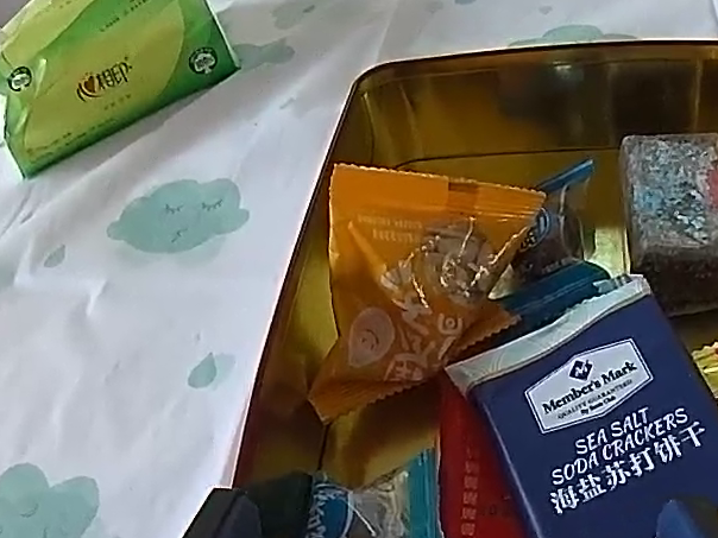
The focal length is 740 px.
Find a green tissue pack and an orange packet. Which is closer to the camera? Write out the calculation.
Green tissue pack: at (121, 33), depth: about 33.0 cm
Orange packet: at (419, 248), depth: about 20.0 cm
Depths: 20.0 < 33.0
Answer: orange packet
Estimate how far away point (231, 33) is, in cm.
40.1
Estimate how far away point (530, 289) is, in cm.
22.5
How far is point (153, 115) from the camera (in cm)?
35.6
